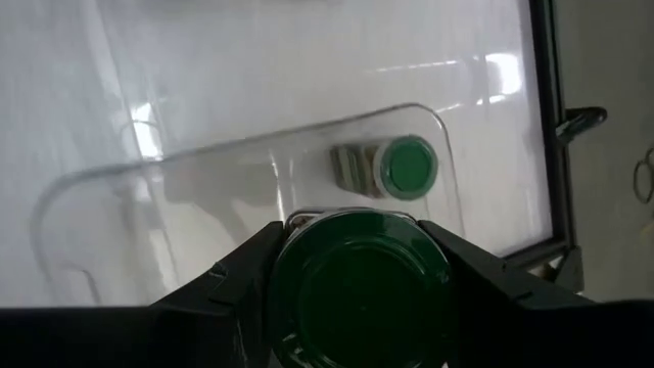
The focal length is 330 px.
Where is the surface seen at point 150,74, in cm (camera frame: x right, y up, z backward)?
(-14.1, 8.9, -26.7)

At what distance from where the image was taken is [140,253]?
278 millimetres

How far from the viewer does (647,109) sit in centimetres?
178.2

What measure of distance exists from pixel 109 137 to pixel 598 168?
7.075ft

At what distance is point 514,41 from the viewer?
0.39 m

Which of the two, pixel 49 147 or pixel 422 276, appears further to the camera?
pixel 49 147

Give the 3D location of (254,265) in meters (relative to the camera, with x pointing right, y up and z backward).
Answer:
(-0.016, -0.018, -0.074)

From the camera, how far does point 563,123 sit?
0.40m

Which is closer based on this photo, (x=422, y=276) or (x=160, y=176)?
(x=422, y=276)

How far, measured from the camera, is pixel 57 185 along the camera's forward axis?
0.837 feet

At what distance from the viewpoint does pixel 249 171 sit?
0.30 m

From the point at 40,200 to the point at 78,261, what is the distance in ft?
0.18

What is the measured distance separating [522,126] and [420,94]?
15.2cm

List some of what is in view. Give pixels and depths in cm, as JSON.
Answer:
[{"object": "lid", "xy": [359, 262], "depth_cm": 7.5}]

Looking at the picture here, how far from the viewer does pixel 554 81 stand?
1.298 ft

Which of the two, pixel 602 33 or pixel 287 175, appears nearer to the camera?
pixel 287 175

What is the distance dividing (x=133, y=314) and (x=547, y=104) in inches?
19.08

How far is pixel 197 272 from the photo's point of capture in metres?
0.29
